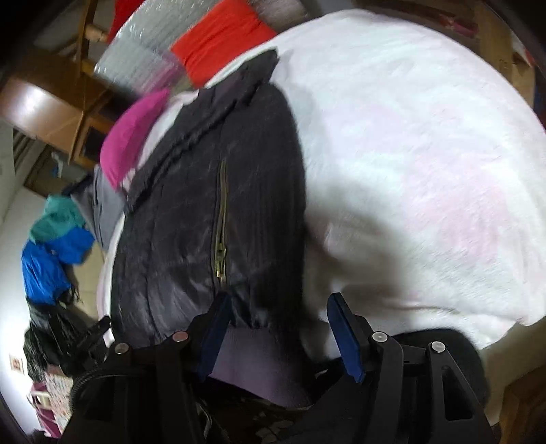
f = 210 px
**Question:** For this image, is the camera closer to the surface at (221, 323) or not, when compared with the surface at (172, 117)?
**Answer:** Yep.

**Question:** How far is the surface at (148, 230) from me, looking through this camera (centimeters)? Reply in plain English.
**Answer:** Somewhere near 31.0 cm.

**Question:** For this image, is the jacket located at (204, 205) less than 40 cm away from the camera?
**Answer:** Yep.

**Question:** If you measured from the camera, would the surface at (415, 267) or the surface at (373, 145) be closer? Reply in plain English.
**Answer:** The nearer one is the surface at (415, 267).

